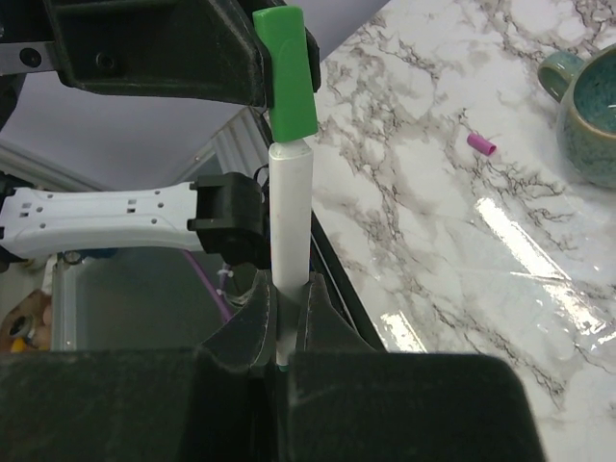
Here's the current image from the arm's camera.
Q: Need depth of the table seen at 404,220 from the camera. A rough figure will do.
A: 429 mm or so.
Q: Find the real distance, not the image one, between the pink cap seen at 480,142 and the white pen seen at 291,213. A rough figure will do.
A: It comes to 362 mm.
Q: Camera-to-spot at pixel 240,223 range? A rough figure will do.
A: Looks like 383 mm.
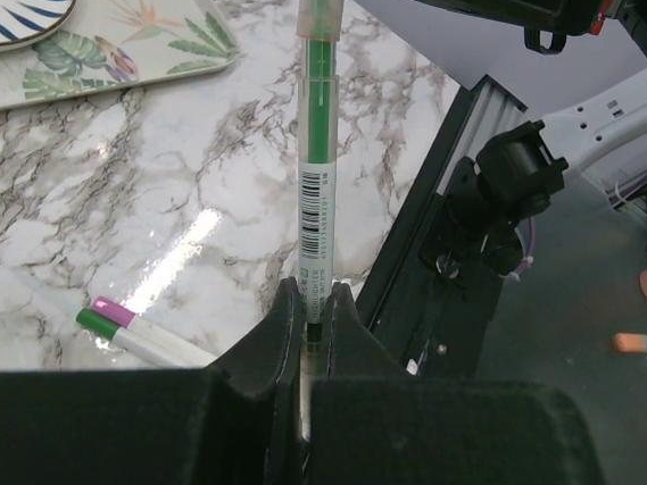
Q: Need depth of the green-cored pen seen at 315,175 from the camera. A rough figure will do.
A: 109 mm or so.
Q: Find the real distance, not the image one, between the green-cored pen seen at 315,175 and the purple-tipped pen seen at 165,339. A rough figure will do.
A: It comes to 283 mm.
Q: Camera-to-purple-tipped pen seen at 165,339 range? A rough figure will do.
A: Looks like 349 mm.
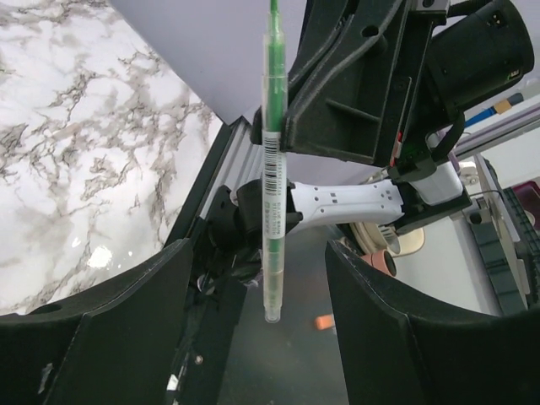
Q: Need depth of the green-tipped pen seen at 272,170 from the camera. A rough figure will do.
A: 130 mm or so.
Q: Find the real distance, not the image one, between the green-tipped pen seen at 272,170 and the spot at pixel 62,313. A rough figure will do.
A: It comes to 84 mm.
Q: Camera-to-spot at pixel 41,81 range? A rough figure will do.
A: Looks like 395 mm.
